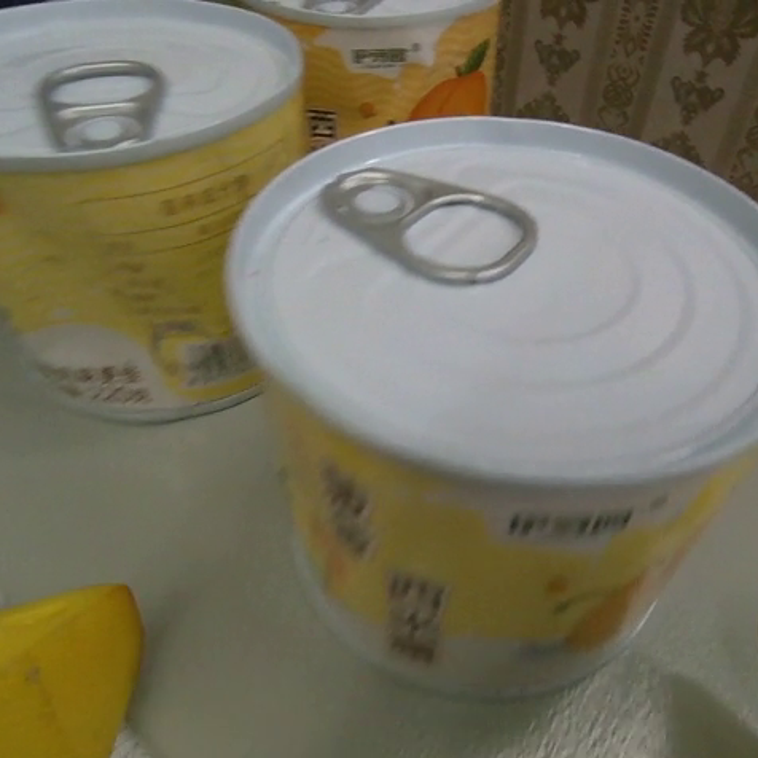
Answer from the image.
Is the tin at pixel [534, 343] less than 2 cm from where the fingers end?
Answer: No.
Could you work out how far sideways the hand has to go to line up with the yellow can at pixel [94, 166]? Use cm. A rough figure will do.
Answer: Left 5 cm.
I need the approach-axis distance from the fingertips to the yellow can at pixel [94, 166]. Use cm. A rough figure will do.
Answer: 3 cm.
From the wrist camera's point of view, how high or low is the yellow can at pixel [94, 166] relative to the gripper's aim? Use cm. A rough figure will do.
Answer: Up 6 cm.
